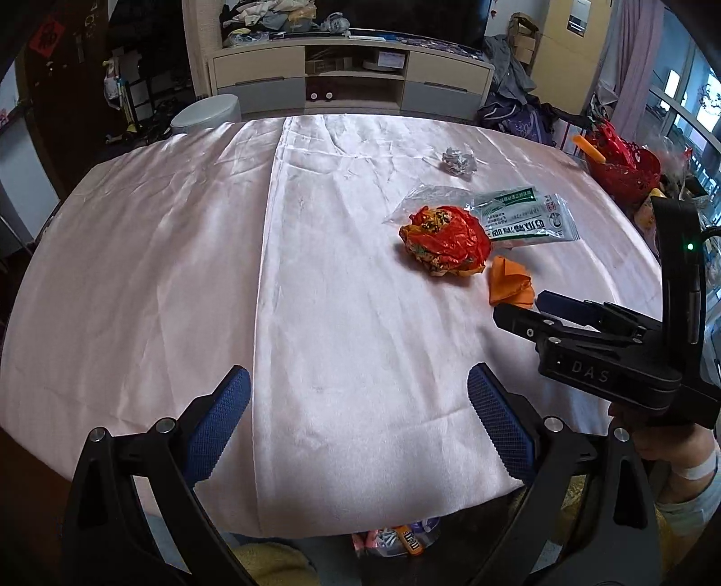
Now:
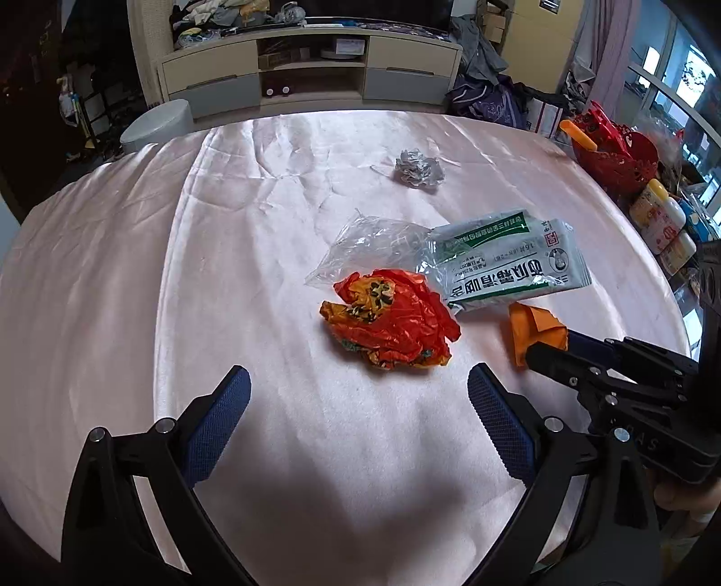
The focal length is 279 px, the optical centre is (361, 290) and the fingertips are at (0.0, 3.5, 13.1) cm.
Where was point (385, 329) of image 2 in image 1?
[444, 239]
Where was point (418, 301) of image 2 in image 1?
[465, 224]
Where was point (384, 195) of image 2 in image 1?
[433, 178]
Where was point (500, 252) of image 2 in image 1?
[516, 213]
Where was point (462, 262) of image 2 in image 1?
[490, 218]
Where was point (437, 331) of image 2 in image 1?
[476, 244]
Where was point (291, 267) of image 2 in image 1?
[371, 212]
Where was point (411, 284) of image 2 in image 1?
[461, 214]
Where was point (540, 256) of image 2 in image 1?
[543, 217]
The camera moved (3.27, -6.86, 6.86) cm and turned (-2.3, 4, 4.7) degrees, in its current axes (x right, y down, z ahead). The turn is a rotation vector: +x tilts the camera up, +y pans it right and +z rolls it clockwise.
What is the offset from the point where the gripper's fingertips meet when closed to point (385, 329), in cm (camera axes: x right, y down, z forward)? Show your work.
Same point in image 1: (444, 239)
Lens distortion: small
Without the rotation = (444, 239) rotated by (2.3, -4, -4.7) degrees = (419, 223)
Parallax in y = 223 − 329 = -106 px
Pixels from centre = 223 − 290 = -67 px
Depth = (focal length × move down − pixels from centre × move ahead) ÷ parallax = (279 × (-6.86) − (-67) × 6.86) ÷ (-106) = (-1913.94 − (-459.62)) ÷ (-106) = -1454.32 ÷ (-106) = 13.7 cm
Right of the camera = (x − centre x) × depth ÷ focal length = (385 − 361) × 13.7 ÷ 279 = 1.2 cm
Down from the camera = (y − centre y) × depth ÷ focal length = (329 − 290) × 13.7 ÷ 279 = 1.9 cm
From the fingertips = (right, down, depth) − fingertips = (1.2, 1.9, 13.7) − (0.0, 3.5, 13.1) = (1.2, -1.6, 0.6) cm
Between the fingers? maybe
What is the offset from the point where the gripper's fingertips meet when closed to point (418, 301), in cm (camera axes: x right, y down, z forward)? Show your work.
Same point in image 1: (465, 224)
Lens distortion: too large to triangulate
Estimated depth ≈ 12.7 cm
Right of the camera = (x − centre x) × depth ÷ focal length = (418 − 361) × 12.7 ÷ 279 = 2.6 cm
Down from the camera = (y − centre y) × depth ÷ focal length = (301 − 290) × 12.7 ÷ 279 = 0.5 cm
From the fingertips = (right, down, depth) − fingertips = (2.6, 0.5, 12.7) − (0.0, 3.5, 13.1) = (2.6, -3.0, -0.4) cm
Between the fingers? no
